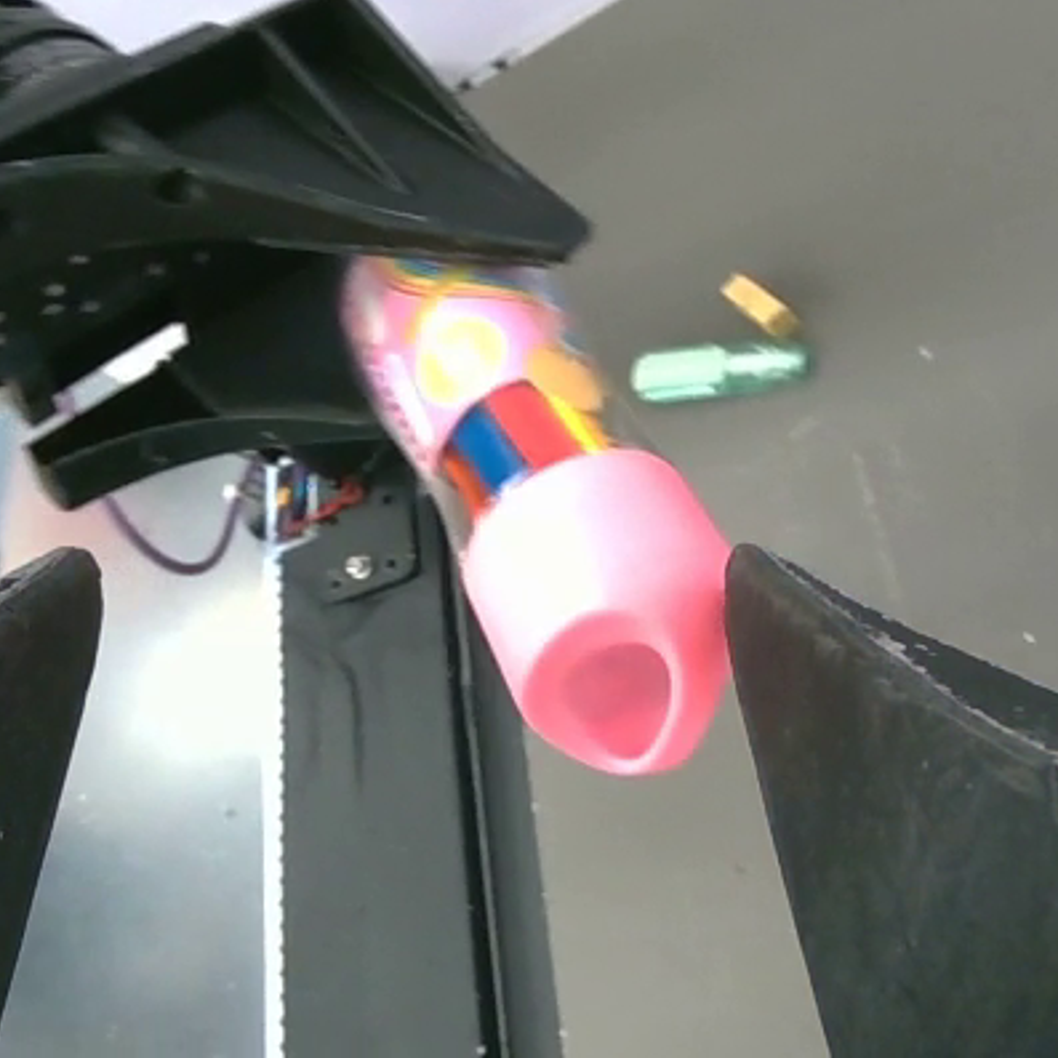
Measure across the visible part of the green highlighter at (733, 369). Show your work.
Physical size ~ 8.5 cm
Endpoints: (632, 377), (808, 364)
Apparent size = sqrt((808 - 632)**2 + (377 - 364)**2) = 176 px
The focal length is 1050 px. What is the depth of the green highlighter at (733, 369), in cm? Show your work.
Distance = focal length * physical size / apparent size = 1050 * 8.5 / 176 = 50.7 cm
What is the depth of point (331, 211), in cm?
20.1
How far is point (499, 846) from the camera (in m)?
0.498
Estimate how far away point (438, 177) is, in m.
0.214
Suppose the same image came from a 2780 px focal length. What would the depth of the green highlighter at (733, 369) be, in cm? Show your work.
Distance = focal length * physical size / apparent size = 2780 * 8.5 / 176 = 134.3 cm
